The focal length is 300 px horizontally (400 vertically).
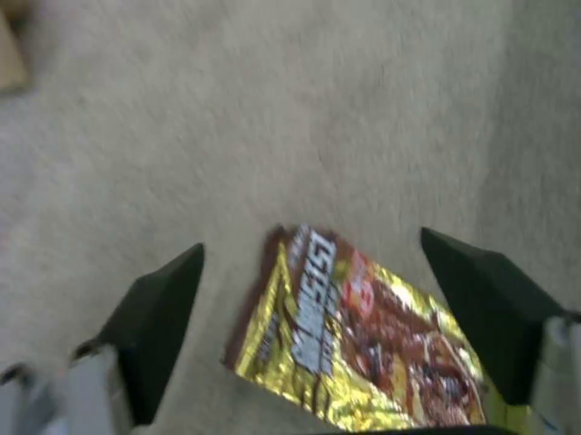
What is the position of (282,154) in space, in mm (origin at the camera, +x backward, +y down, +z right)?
(-201, -30, -5)

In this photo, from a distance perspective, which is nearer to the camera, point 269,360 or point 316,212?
point 269,360

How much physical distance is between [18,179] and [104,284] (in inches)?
2.75

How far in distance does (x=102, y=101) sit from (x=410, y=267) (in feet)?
0.706

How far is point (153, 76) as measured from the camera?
200 mm

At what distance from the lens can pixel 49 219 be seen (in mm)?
167

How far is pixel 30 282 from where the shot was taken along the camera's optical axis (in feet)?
0.518

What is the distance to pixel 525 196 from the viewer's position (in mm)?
226

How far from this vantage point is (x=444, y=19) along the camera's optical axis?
26.1 cm

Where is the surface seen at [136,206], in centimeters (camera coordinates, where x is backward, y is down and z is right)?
(-17.7, -0.4, -9.2)

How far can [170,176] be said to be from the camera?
0.607 ft

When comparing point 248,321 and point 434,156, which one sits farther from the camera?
point 434,156

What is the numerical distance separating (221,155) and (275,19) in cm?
9.7

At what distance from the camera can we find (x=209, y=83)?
20.6cm

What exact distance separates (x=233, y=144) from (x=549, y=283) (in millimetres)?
232

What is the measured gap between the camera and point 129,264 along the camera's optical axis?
168 millimetres
